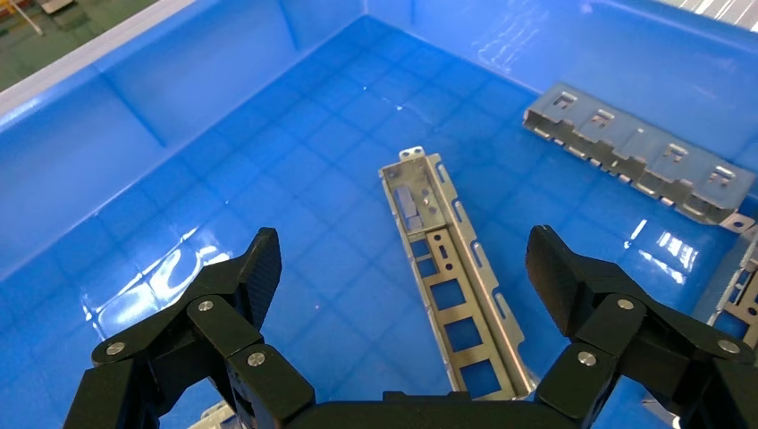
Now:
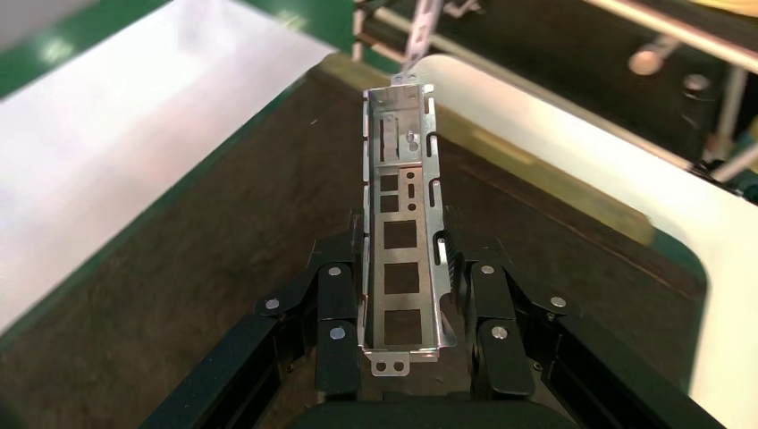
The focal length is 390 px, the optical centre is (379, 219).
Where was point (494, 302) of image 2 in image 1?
on the gripper
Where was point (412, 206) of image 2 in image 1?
moved
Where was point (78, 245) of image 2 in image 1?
out of view
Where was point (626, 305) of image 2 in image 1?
out of view
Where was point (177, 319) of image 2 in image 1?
out of view
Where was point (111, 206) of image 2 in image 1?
out of view
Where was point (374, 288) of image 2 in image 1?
moved
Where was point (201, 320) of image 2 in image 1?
out of view
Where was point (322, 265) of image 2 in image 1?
on the gripper
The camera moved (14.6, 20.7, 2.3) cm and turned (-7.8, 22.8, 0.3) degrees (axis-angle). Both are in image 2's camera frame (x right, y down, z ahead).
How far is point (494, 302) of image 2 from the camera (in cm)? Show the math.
Match in image 1: it moves with the camera, so can't triangulate
Estimated depth ≈ 10.4 cm
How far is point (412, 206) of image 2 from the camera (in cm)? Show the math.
Match in image 1: it moved, so can't triangulate
Estimated depth ≈ 16.4 cm
